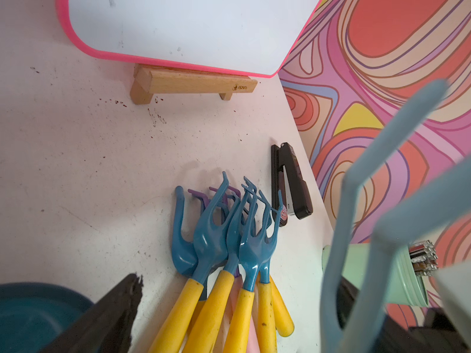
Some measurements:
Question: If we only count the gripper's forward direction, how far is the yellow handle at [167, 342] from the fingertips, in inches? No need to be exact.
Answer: 1 inch

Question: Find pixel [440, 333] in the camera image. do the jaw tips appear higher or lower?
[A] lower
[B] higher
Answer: B

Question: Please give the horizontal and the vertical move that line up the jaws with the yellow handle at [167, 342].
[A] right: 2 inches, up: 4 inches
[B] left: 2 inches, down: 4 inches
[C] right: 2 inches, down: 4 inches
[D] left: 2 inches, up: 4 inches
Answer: B

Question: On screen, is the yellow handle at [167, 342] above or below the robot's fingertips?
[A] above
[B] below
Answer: B

